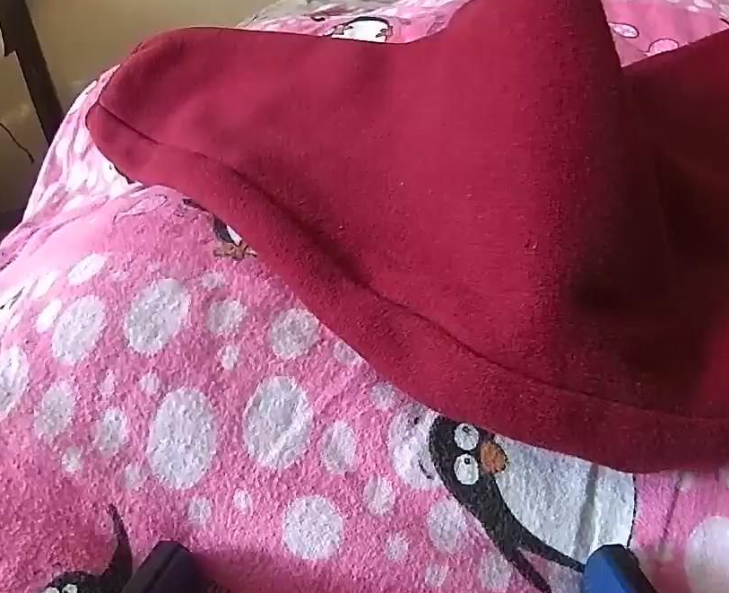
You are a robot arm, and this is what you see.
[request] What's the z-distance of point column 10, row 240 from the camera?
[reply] 25.1 cm
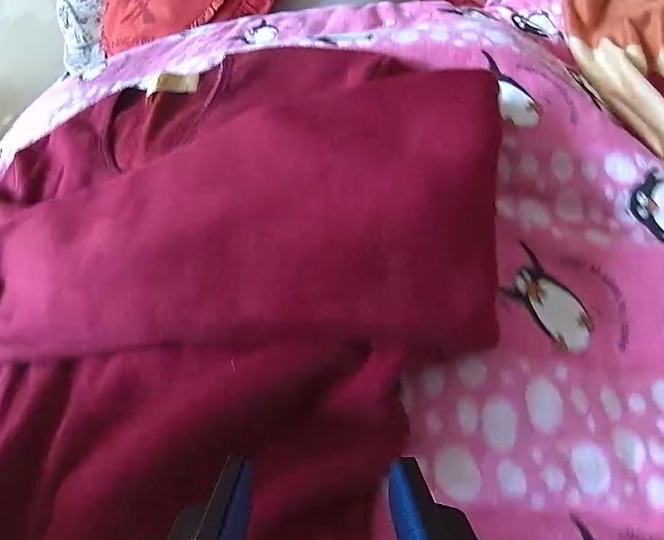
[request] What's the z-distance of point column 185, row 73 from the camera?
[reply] 31.0 cm
